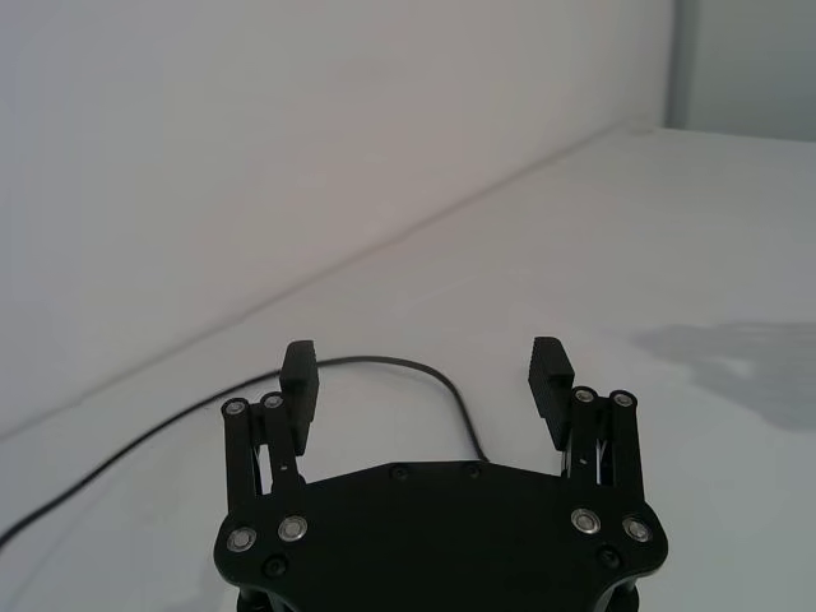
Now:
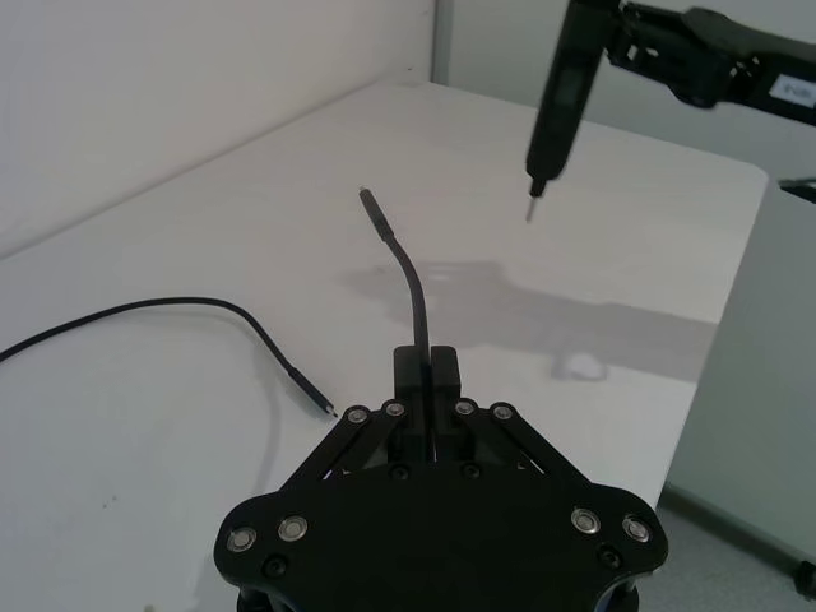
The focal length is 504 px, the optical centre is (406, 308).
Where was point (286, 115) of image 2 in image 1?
[502, 174]
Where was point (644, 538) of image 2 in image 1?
on the gripper
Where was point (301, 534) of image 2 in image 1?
on the gripper
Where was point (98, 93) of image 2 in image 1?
[341, 169]
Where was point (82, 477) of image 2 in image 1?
hidden
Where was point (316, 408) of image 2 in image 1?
hidden
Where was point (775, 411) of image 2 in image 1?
out of view
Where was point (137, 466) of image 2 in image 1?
hidden
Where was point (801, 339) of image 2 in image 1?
out of view
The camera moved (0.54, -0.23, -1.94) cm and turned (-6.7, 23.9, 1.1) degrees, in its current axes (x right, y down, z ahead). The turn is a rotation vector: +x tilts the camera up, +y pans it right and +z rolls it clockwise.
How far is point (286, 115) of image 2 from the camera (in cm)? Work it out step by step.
Same point in image 1: (502, 174)
Lens distortion: small
Corrected for the turn = (502, 174) rotated by (6.7, -23.9, -1.1) degrees = (285, 106)
Parallax in y = 106 - 115 = -9 px, too small to triangulate
Depth by eye: about 64.8 cm
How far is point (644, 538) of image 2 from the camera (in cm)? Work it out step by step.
Same point in image 1: it moves with the camera, so can't triangulate
Depth by eye: about 9.5 cm
